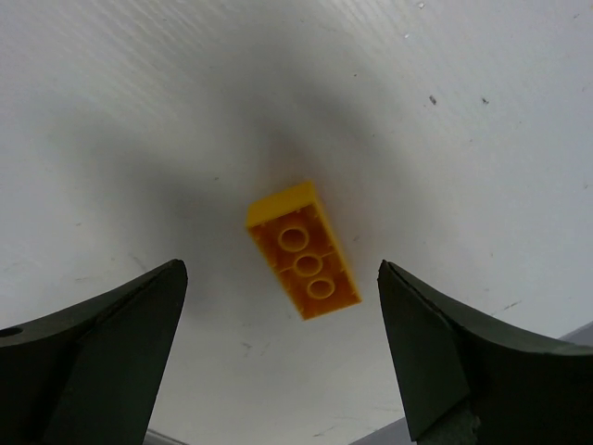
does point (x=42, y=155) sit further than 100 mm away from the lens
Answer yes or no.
yes
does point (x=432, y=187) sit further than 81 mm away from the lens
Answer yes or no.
yes
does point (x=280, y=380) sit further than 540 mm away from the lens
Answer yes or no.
no
